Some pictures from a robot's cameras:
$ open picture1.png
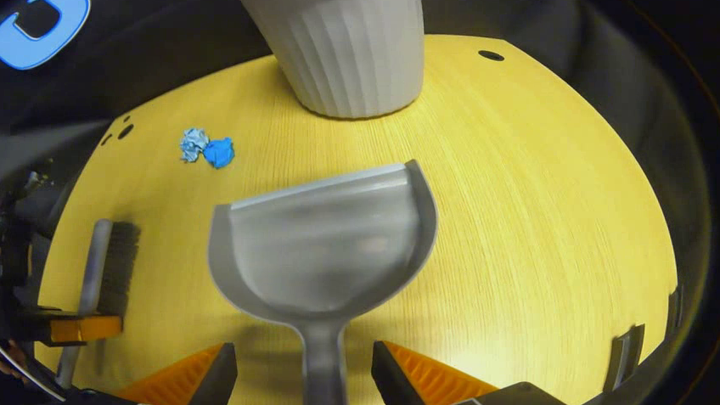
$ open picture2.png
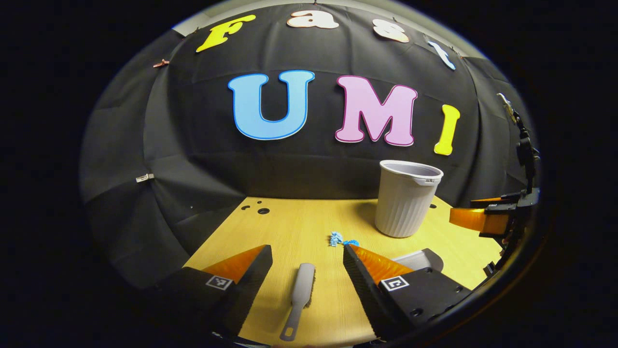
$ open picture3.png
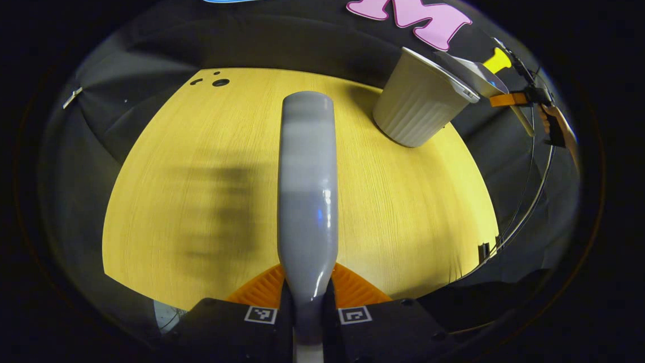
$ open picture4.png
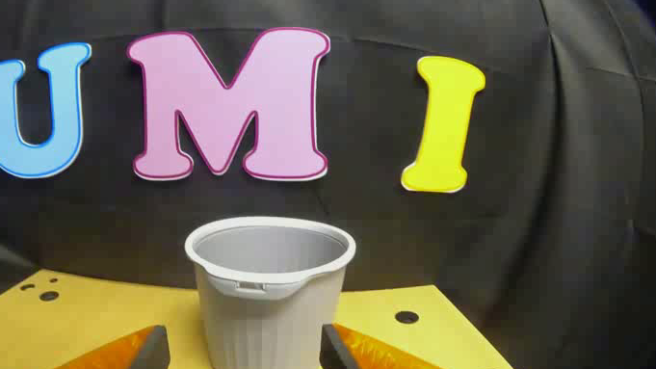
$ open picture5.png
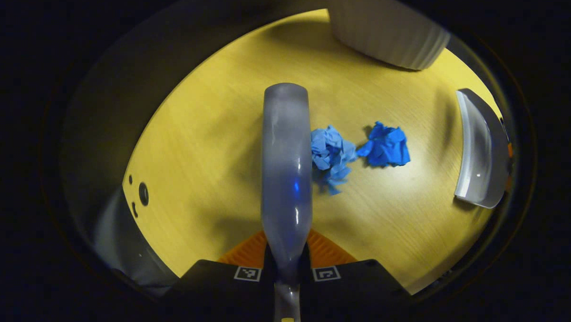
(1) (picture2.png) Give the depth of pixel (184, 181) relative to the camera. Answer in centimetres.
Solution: 62.4 cm
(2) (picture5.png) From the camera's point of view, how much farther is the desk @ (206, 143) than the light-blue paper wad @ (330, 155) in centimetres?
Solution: 5.4 cm
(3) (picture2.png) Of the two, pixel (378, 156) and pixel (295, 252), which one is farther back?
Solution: pixel (378, 156)
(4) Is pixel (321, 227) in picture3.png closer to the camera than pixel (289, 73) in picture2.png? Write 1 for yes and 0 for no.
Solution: 1
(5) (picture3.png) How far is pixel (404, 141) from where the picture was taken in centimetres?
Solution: 41.2 cm
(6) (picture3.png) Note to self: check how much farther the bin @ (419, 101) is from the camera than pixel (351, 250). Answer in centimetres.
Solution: 3.9 cm
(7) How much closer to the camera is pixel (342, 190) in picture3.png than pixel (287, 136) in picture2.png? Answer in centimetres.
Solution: 27.7 cm
